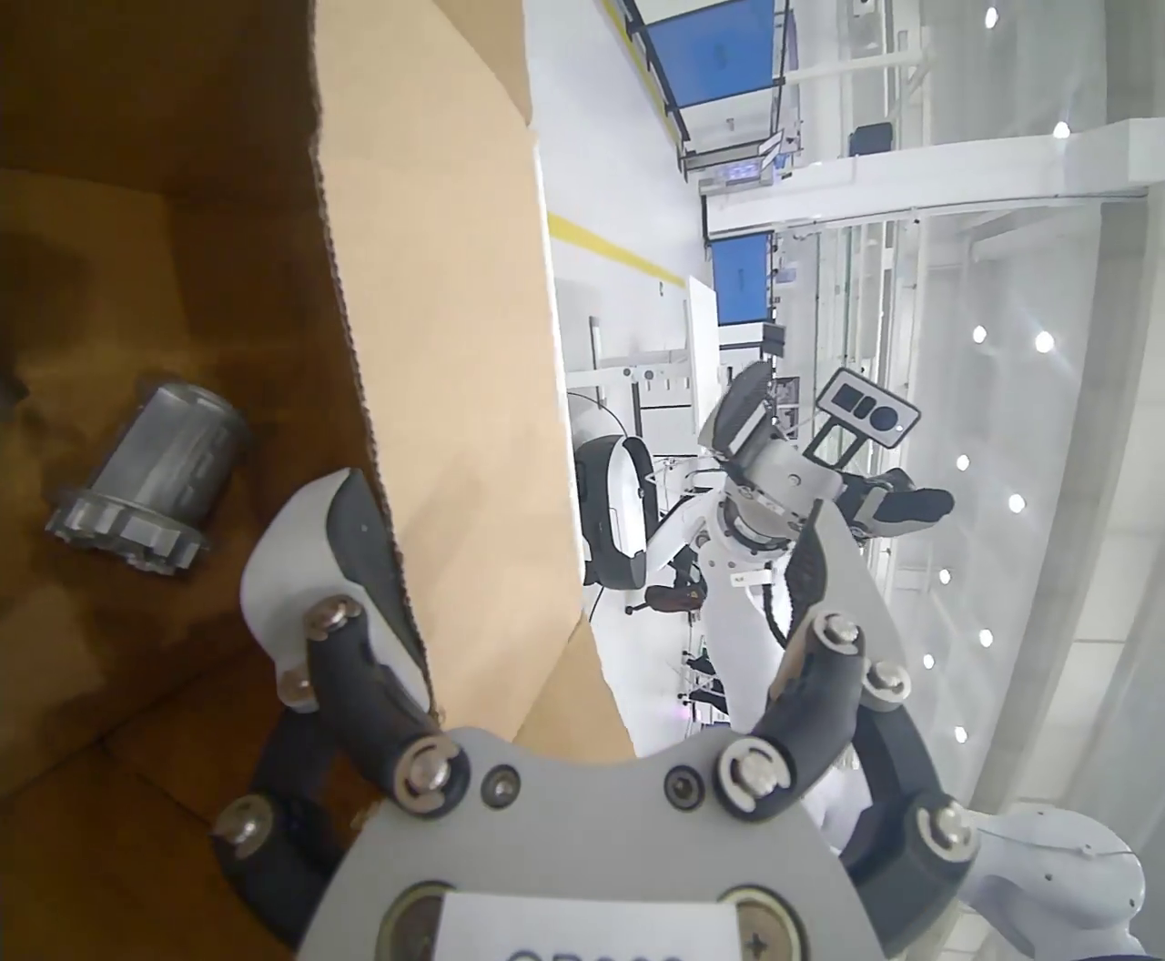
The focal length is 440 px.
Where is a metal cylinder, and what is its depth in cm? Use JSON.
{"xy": [143, 505], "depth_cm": 14.4}
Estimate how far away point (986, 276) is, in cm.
485.4
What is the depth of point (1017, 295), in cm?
452.1
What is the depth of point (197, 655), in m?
0.193
